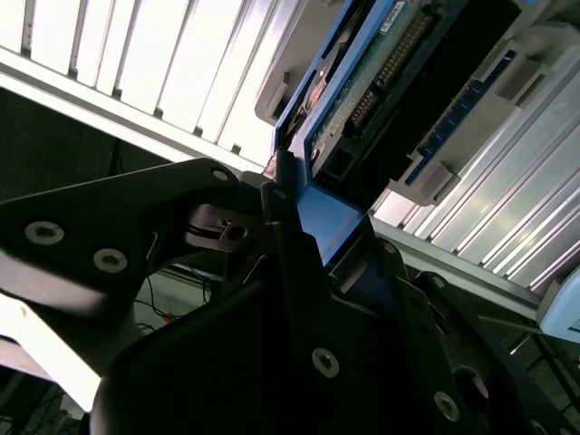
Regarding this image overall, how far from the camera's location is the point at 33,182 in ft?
4.252

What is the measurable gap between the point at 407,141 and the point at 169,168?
0.075 metres

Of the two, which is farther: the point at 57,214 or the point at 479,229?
the point at 479,229

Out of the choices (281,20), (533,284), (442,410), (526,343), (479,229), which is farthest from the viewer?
(526,343)

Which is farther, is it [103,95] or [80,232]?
[103,95]

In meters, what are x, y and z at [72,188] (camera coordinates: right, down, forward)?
(-0.048, -0.006, 0.079)

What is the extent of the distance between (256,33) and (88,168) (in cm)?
117.7

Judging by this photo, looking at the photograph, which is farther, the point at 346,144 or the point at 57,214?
the point at 346,144

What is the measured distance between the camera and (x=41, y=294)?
64 millimetres

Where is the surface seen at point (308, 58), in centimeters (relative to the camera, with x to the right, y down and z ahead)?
(1.7, -13.3, 30.2)

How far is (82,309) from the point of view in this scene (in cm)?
6.5

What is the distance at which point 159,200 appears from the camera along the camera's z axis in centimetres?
8.8

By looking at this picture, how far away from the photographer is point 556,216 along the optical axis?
1.281 feet

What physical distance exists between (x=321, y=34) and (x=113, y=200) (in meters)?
0.264

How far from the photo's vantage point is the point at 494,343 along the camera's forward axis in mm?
101

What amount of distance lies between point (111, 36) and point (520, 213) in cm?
44.1

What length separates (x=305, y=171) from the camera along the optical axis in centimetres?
13.1

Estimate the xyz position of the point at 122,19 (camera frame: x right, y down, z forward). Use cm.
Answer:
(-13.9, -16.4, 29.7)

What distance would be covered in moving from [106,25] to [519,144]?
1.290 feet

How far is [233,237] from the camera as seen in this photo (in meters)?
0.110

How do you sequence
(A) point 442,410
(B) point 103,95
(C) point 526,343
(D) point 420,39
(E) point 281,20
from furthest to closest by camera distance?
(C) point 526,343 > (B) point 103,95 > (E) point 281,20 > (D) point 420,39 > (A) point 442,410

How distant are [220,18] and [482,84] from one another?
0.224 metres

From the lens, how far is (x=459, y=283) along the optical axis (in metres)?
0.440
